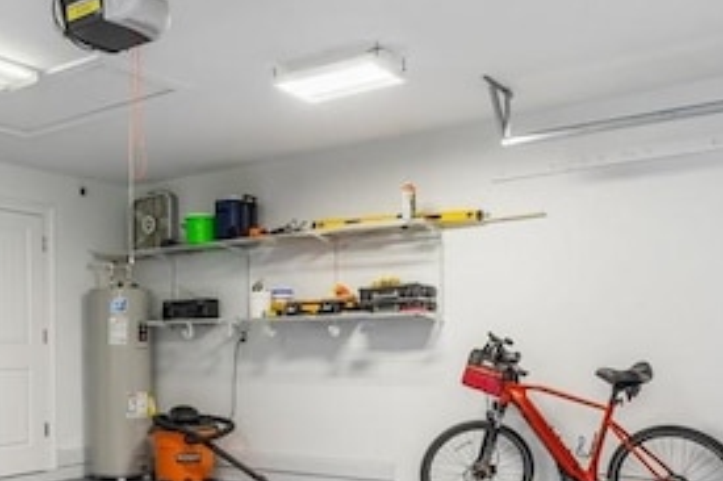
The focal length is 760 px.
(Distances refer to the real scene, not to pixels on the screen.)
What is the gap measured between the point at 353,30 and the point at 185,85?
45.5 inches

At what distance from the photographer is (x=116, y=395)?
6019 mm

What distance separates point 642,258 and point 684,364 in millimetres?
660

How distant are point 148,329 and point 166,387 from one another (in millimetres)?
572

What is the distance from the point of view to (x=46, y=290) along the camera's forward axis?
6.15m

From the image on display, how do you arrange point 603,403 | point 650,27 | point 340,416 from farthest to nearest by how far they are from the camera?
point 340,416 → point 603,403 → point 650,27

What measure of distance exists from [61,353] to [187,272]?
1.29m

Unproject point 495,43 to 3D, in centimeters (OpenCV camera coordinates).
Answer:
(64, -96, 411)

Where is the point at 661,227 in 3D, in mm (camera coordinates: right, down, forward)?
(1724, -43, 4767)

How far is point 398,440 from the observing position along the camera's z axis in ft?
17.8

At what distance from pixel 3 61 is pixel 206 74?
107cm

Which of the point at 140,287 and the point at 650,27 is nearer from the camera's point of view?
the point at 650,27

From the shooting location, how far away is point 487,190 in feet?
17.5

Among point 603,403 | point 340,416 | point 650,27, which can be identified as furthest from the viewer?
point 340,416

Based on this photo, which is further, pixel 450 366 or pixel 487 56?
pixel 450 366

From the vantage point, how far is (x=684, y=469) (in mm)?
4489

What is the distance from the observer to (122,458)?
5.98m

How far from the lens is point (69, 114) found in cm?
491

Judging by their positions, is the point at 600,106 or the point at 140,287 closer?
the point at 600,106

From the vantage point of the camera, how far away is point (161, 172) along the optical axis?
21.6 ft

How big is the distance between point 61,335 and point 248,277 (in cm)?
169

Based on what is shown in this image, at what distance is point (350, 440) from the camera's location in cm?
560

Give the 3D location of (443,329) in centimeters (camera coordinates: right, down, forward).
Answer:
(54, 64, 538)
